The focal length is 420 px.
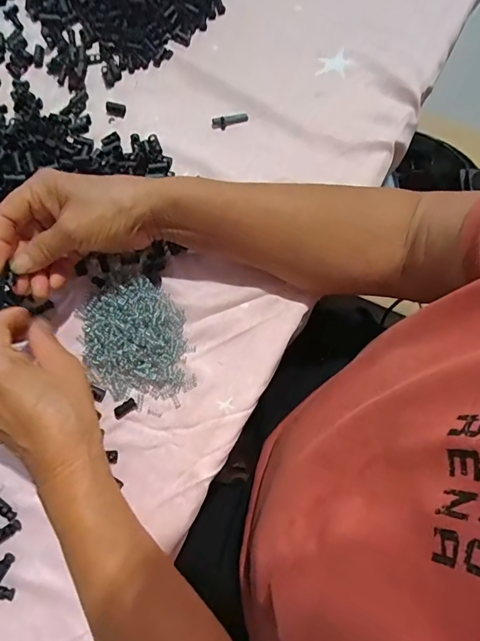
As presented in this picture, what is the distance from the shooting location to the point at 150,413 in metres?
0.367

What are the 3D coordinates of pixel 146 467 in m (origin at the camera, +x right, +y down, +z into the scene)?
(-0.080, 0.125, 0.360)

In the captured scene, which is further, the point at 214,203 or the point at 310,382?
the point at 310,382

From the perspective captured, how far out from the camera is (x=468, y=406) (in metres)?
0.218

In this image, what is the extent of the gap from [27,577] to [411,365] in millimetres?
341

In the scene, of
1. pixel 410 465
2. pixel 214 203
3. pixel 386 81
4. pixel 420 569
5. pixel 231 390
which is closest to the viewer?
pixel 420 569

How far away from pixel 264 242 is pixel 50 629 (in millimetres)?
351

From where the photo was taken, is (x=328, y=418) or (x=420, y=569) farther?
(x=328, y=418)

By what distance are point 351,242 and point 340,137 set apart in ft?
0.452

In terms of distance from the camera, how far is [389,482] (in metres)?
0.246

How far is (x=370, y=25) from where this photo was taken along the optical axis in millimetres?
447

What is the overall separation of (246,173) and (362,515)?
31.7cm

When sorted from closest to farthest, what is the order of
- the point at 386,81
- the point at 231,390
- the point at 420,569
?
1. the point at 420,569
2. the point at 231,390
3. the point at 386,81

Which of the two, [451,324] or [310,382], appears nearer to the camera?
[451,324]

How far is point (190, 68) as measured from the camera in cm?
43.2

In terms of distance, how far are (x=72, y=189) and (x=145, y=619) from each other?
0.292m

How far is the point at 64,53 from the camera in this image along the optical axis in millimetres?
428

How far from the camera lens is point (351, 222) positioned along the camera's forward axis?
1.100 feet

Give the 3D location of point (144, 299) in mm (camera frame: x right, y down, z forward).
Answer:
(-84, -18, 371)

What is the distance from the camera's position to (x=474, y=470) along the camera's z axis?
19.7cm

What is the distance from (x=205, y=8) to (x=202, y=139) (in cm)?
14.1

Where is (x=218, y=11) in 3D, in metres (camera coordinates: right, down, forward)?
(-0.022, -0.318, 0.440)

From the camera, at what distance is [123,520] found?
28.0 cm
